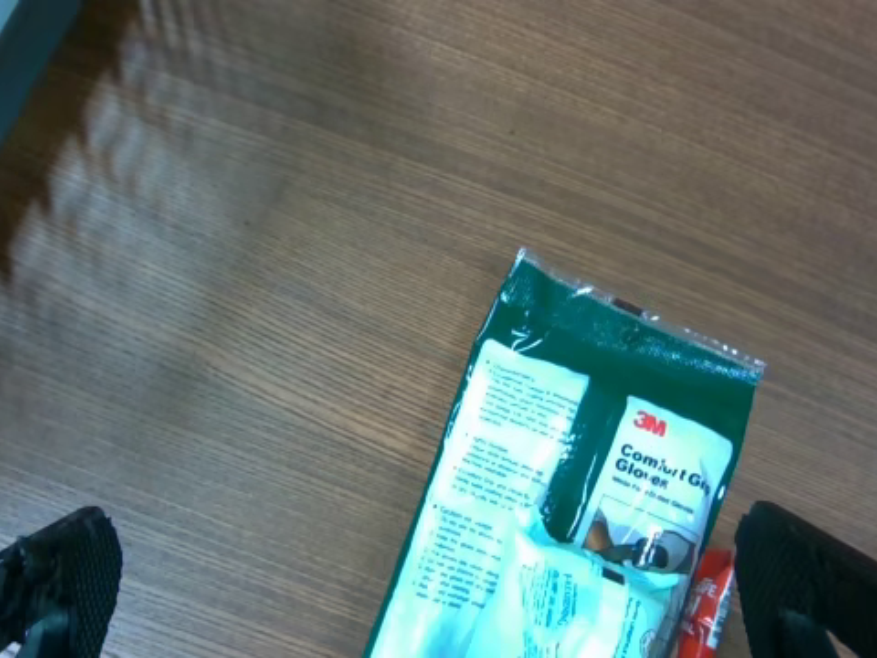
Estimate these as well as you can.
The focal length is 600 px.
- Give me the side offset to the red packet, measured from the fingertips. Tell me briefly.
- Approximately 0.116 meters right.
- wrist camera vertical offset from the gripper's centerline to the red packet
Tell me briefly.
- 0.142 meters down in the tool frame.
